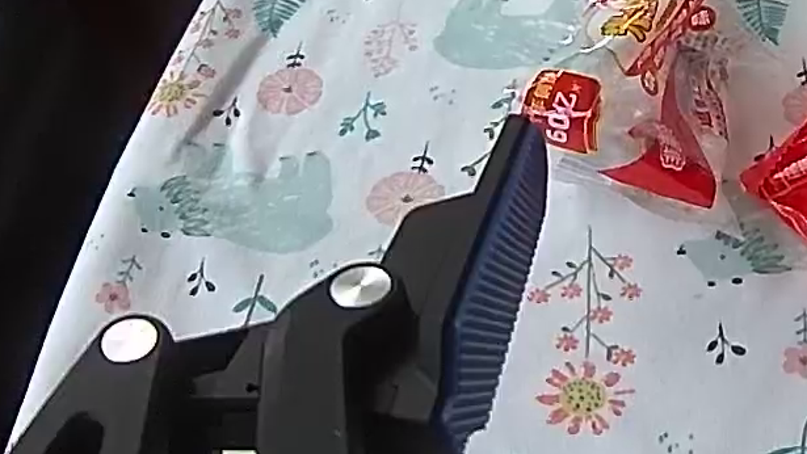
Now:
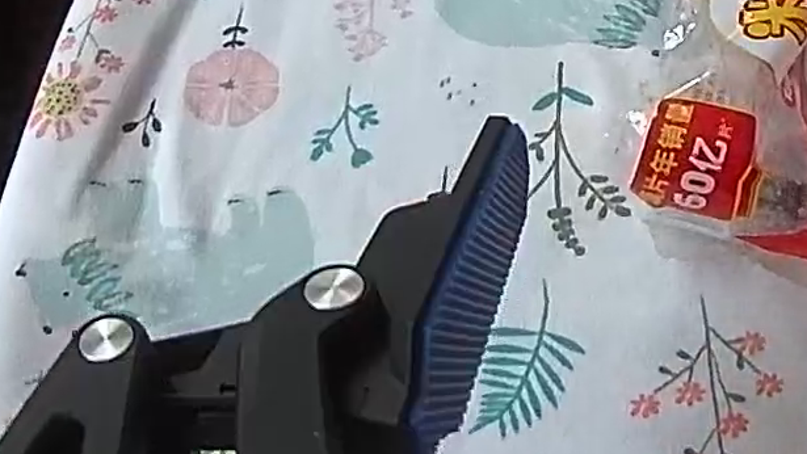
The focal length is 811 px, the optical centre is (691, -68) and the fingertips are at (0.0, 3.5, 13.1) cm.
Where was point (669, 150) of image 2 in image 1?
[540, 99]
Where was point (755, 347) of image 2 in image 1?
[624, 264]
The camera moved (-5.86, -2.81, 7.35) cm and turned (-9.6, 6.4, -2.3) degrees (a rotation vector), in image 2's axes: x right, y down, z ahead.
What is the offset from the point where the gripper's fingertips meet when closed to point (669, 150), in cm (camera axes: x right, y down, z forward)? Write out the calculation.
Match in image 1: (540, 99)
Lens distortion: small
With the camera's turn undone = (540, 99) rotated by (9.6, -6.4, 2.3) degrees = (444, -45)
Parallax in x = 444 - 669 = -225 px
Pixels from centre = 444 - 691 = -247 px
Depth = (focal length * move right - pixels from centre * move ahead) / parallax = (811 * (-5.86) - (-247) * 7.35) / (-225) = (-4752.46 - (-1815.45)) / (-225) = -2937.01 / (-225) = 13.1 cm
Right of the camera = (x - centre x) * depth / focal length = (669 - 691) * 13.1 / 811 = -0.4 cm
Down from the camera = (y - centre y) * depth / focal length = (150 - (-68)) * 13.1 / 811 = 3.5 cm
Offset = (right, down, depth) - fingertips = (-0.4, 3.5, 13.1) - (0.0, 3.5, 13.1) = (-0.4, 0.0, 0.0) cm
Between the fingers? yes
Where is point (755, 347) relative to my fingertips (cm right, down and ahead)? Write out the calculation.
Match in image 1: (624, 264)
Lens distortion: noticeable, but triangulation still works here
With the camera's turn undone = (624, 264) rotated by (9.6, -6.4, 2.3) degrees = (527, 113)
Parallax in y = 113 - 347 = -234 px
Pixels from centre = 113 - (-68) = 181 px
Depth = (focal length * move down - pixels from centre * move ahead) / parallax = (811 * (-2.81) - 181 * 7.35) / (-234) = (-2278.91 - 1330.35) / (-234) = -3609.26 / (-234) = 15.4 cm
Right of the camera ≈ 1.3 cm
Down from the camera ≈ 8.7 cm
Offset = (right, down, depth) - fingertips = (1.3, 8.7, 15.4) - (0.0, 3.5, 13.1) = (1.3, 5.2, 2.3) cm
Between the fingers? no
